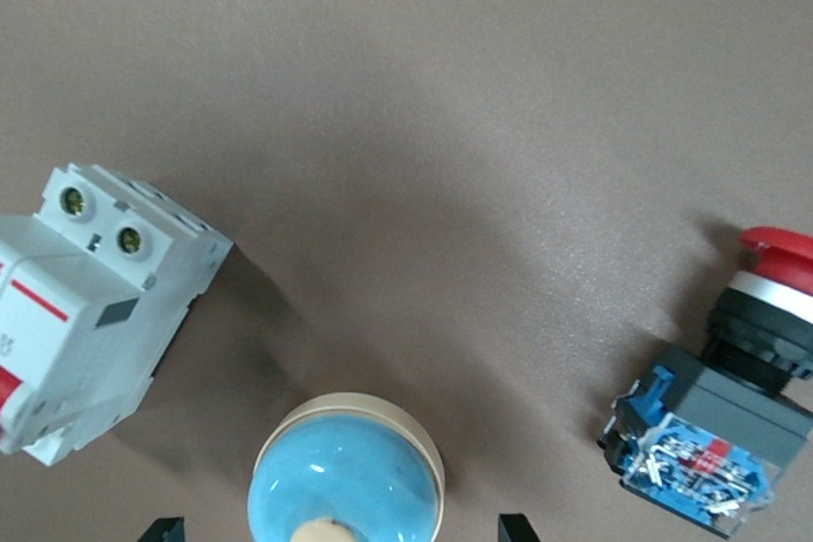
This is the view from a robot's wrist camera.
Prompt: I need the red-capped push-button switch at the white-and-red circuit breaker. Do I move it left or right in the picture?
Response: left

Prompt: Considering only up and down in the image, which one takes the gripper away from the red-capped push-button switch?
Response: down

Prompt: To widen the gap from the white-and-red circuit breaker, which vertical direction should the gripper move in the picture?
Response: down

